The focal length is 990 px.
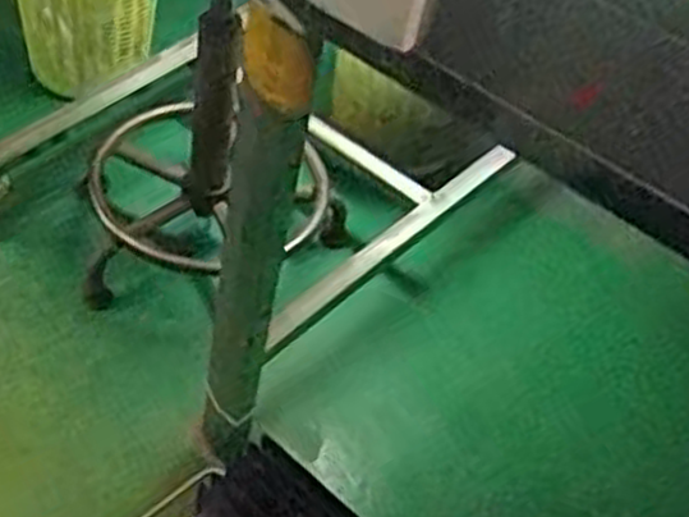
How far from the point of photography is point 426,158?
4.706ft

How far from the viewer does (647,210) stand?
0.602 metres

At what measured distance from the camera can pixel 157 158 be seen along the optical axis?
53.91 inches

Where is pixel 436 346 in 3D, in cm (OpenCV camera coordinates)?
(13.0, 13.1, 149.9)

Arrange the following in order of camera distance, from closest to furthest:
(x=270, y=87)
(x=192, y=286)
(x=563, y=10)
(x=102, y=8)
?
(x=563, y=10) < (x=270, y=87) < (x=192, y=286) < (x=102, y=8)

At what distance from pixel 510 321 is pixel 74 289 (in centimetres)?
61.2

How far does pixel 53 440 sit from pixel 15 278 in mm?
265

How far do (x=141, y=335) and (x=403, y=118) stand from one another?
48.4 cm

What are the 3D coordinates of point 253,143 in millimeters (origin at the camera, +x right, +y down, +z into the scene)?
(-78, -96, 834)

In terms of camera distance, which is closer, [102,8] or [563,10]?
[563,10]

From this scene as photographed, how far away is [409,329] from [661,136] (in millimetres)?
971

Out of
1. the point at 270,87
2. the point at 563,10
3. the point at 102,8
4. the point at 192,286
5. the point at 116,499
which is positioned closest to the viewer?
the point at 563,10

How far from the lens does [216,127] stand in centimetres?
129.5

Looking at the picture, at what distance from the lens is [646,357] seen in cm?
128.0

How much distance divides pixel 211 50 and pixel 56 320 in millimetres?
423

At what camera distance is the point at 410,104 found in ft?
4.702

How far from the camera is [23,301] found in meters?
1.327

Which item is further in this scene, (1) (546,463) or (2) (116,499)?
(1) (546,463)

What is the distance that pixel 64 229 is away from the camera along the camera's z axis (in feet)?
4.629

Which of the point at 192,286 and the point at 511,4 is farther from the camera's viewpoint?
the point at 192,286

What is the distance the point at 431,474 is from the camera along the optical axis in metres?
1.478

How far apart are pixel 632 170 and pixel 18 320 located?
945 mm

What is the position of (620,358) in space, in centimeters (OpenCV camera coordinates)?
(33.6, 12.8, 131.2)
